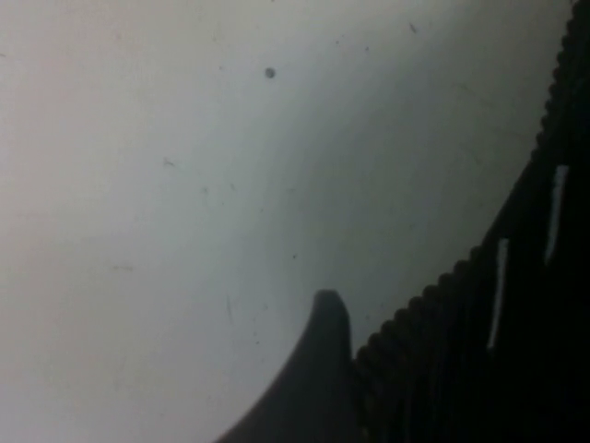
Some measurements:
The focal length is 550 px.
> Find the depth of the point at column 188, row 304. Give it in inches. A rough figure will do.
Approximately 8 in.
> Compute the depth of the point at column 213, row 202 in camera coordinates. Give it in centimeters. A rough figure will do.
Around 19 cm.
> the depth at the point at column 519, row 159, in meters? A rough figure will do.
0.18 m, roughly.
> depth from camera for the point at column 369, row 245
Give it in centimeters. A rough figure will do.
About 19 cm from the camera.
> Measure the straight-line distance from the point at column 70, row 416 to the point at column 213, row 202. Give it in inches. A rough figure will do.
The distance is about 4 in.
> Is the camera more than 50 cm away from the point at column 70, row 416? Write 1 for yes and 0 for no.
0
